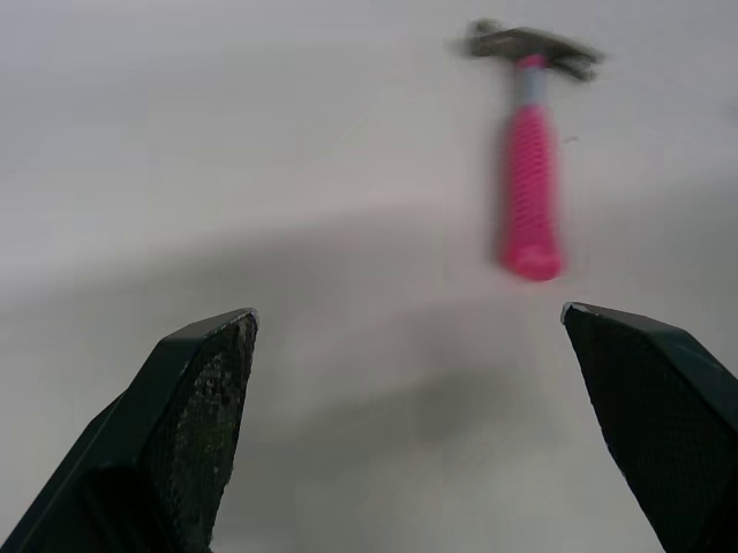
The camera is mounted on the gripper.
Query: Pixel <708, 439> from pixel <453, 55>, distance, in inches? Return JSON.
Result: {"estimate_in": 8.2}
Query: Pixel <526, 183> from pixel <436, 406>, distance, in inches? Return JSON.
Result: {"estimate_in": 3.5}
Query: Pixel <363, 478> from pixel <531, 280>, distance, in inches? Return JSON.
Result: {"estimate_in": 3.4}
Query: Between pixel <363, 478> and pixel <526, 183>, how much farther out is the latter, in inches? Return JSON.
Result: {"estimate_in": 2.2}
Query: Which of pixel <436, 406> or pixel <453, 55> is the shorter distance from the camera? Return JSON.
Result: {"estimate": "pixel <436, 406>"}
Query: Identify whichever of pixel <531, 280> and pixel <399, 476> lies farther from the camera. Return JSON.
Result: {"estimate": "pixel <531, 280>"}
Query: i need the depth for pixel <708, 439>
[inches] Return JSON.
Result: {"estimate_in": 2.4}
